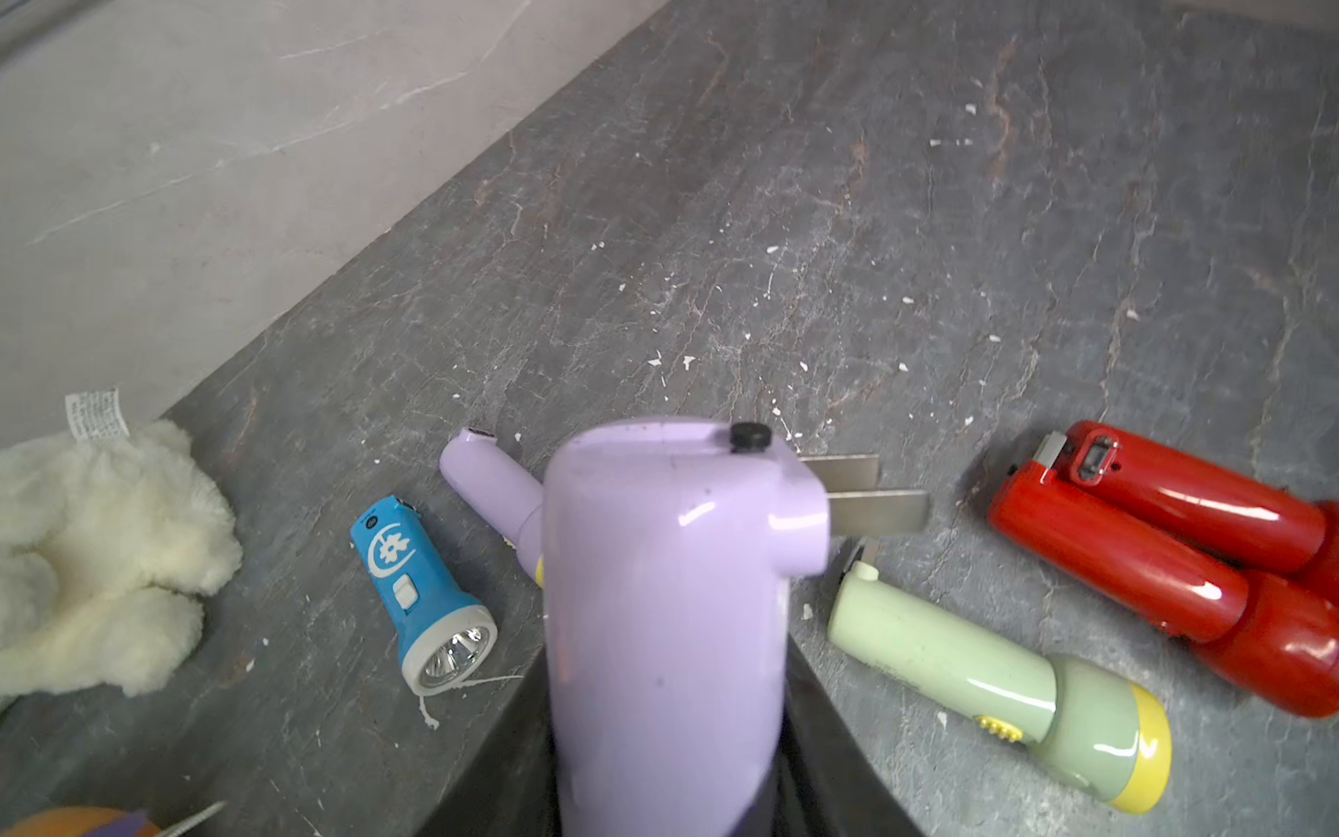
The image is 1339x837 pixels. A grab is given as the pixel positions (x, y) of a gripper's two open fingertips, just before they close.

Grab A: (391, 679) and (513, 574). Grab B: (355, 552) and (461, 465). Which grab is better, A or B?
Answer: A

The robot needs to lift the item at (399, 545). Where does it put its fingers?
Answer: [[379, 619], [471, 541]]

